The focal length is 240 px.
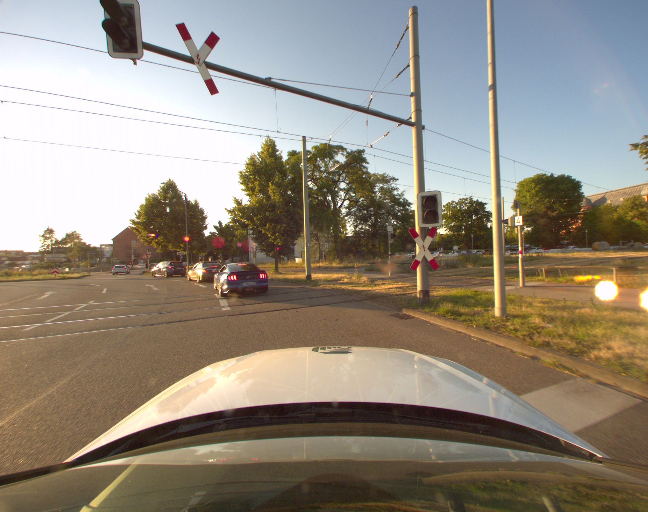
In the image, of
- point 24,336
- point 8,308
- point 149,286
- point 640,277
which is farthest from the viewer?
point 149,286

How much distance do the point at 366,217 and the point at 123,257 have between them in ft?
277

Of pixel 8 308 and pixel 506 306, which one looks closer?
pixel 506 306

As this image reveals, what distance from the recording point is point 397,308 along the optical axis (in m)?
6.82

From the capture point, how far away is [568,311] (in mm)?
5403

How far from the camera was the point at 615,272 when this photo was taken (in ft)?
37.9

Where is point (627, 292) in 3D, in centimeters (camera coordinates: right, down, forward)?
(928, 115, 754)

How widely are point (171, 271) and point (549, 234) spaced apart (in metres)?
79.1

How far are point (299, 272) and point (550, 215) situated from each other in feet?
268

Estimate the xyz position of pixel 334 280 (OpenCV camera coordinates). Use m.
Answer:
(0.39, 1.57, 15.10)

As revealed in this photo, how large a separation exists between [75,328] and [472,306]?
9.58 meters

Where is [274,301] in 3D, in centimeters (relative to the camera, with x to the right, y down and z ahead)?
(-187, 160, 833)

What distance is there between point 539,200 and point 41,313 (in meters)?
96.4

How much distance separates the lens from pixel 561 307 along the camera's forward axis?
5758 mm

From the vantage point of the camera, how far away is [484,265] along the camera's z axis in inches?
906

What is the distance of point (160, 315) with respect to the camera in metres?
6.76

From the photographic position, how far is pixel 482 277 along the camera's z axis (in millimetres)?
13780

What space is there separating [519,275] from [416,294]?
9.98 m

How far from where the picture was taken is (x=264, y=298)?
358 inches

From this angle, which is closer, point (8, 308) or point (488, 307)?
point (488, 307)

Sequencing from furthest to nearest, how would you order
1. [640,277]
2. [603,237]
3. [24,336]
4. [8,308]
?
[603,237] > [640,277] > [8,308] > [24,336]

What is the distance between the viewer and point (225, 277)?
9.47 meters

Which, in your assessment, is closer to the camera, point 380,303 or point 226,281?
point 380,303
